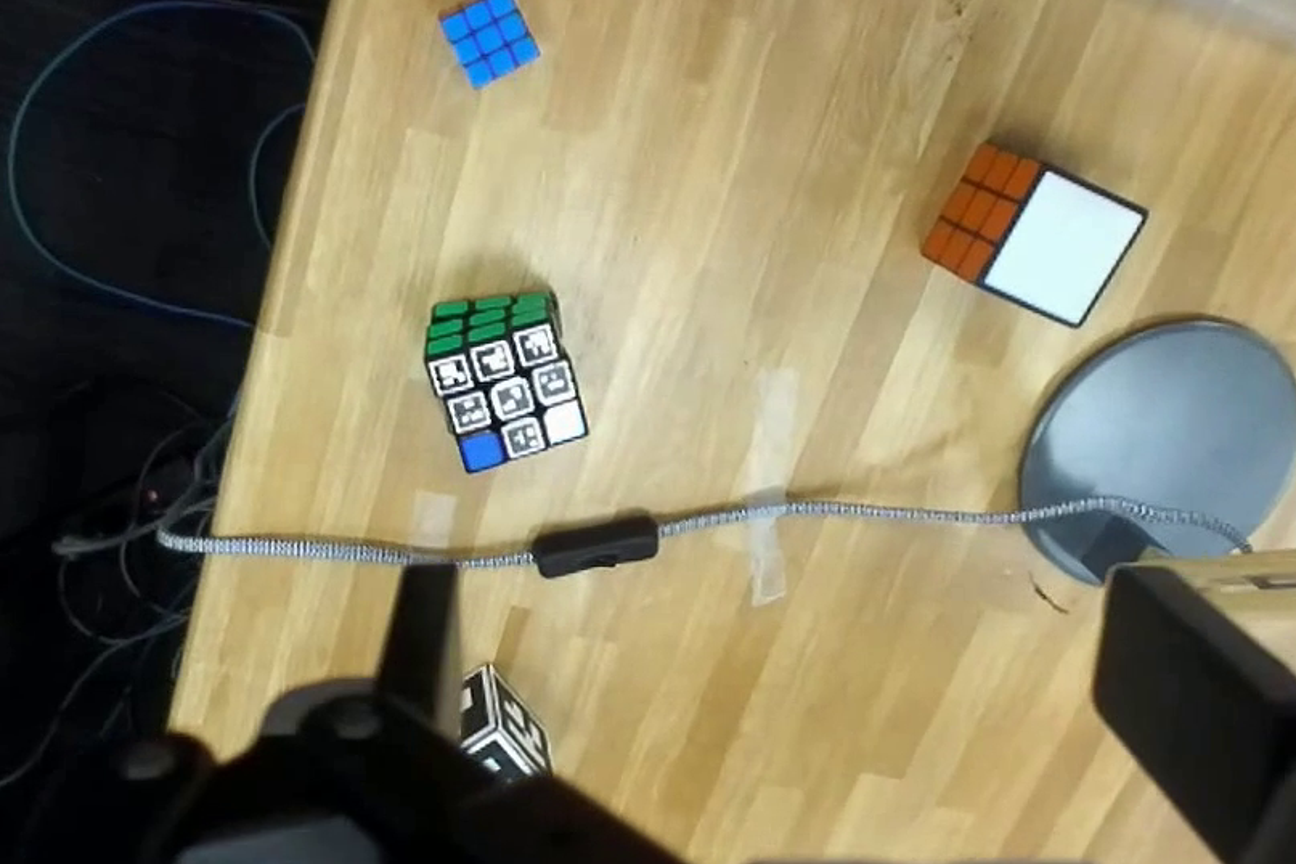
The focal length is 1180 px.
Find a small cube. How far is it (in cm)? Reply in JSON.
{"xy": [1033, 236], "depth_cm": 48.4}
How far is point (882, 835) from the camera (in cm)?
68.3
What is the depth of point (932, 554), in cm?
60.9
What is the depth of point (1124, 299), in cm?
56.6
